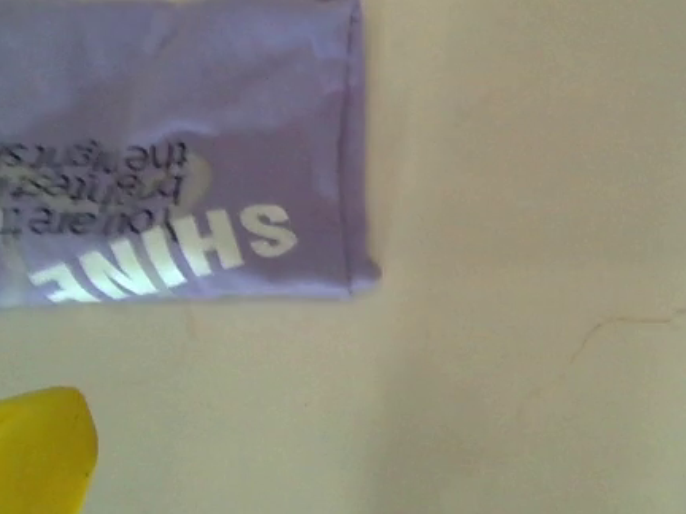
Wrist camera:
Operator: How far forward until the jaws are level with the lavender t-shirt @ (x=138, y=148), in millimeters? Tell me briefly.
Robot: Around 243 millimetres forward.
Operator: how much to nudge the hand left or right for the lavender t-shirt
(in millimeters) Tell me briefly.
Robot: Probably 140 millimetres left.
